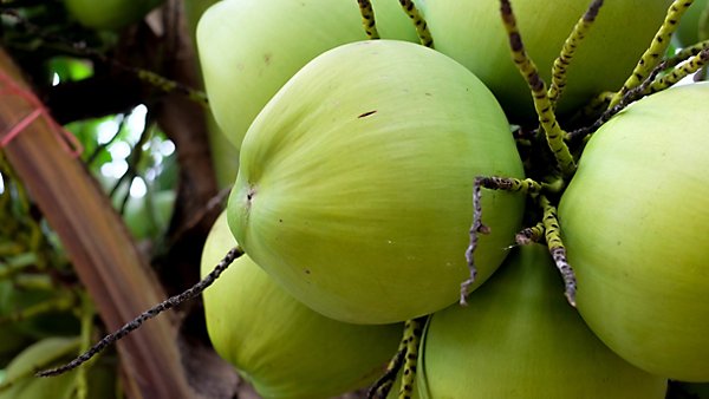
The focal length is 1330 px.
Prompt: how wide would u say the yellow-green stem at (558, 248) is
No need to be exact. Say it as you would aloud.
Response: One centimetre

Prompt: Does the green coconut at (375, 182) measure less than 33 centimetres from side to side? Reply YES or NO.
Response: YES

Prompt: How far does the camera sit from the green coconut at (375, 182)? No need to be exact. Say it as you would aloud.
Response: Eighty-six centimetres

